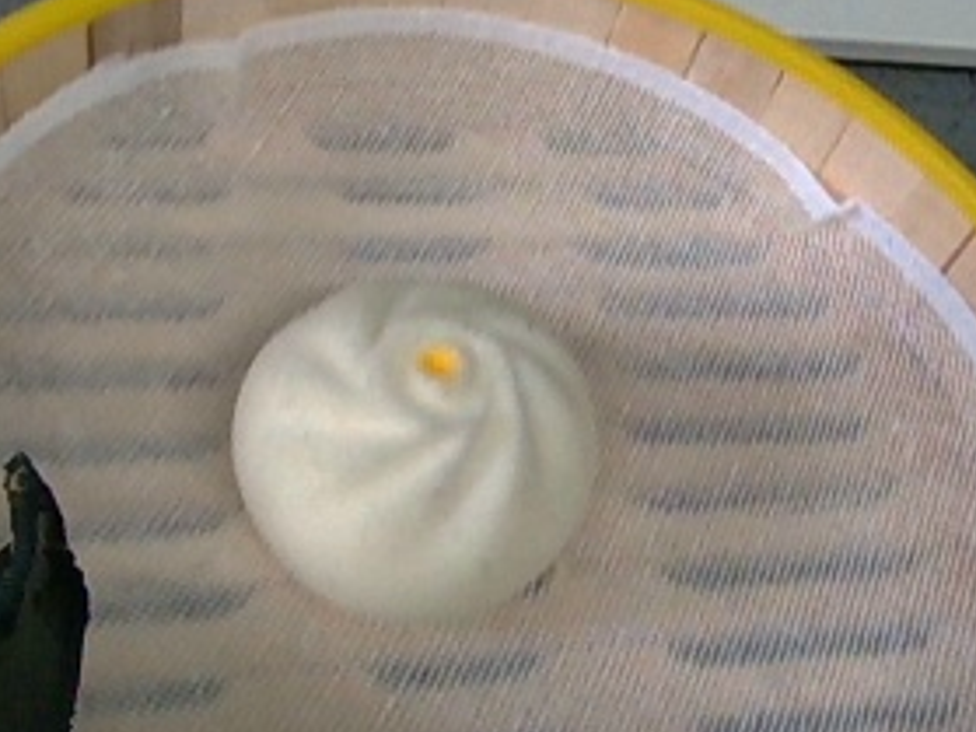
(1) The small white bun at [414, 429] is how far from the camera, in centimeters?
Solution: 20.2
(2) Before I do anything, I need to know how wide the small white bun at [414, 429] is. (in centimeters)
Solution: 5.6
